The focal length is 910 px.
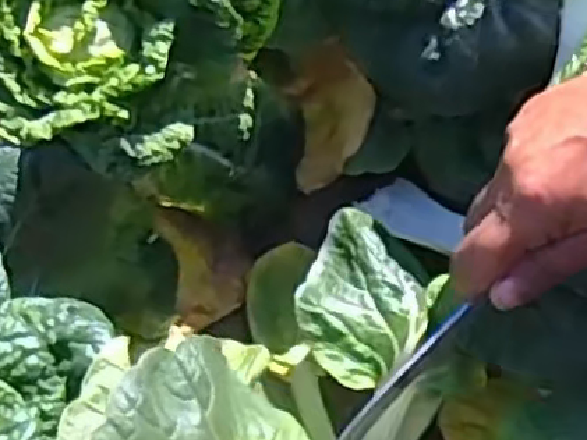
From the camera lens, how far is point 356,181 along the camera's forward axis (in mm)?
510

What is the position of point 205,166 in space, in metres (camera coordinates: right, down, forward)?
(-0.045, -0.028, 0.466)

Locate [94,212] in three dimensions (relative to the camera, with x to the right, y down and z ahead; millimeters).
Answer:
(-101, -4, 453)

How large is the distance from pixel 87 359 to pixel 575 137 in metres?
0.209

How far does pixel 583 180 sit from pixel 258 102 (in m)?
0.172

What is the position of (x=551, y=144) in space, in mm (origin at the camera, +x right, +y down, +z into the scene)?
(101, -30, 364)

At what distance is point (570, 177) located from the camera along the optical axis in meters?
0.351

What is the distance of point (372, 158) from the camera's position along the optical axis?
0.504 metres

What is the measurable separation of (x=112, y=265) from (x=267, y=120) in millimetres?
108

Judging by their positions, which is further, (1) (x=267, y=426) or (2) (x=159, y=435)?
(1) (x=267, y=426)

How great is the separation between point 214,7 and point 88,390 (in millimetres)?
172

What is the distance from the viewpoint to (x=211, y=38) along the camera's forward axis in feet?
1.354

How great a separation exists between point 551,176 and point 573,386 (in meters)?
0.108

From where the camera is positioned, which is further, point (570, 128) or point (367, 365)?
point (367, 365)

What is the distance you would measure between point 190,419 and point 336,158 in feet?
0.702

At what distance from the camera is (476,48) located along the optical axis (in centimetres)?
45.0

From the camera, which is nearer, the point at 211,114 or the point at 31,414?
the point at 31,414

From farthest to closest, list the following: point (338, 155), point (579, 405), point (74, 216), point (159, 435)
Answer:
point (338, 155)
point (74, 216)
point (579, 405)
point (159, 435)

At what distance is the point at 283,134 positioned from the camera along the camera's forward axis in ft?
1.549

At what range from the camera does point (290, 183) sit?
19.39 inches

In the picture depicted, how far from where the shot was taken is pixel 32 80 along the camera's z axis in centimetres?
39.7

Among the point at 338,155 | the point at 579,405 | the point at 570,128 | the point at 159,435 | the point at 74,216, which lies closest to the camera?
the point at 159,435

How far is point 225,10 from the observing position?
39.8cm
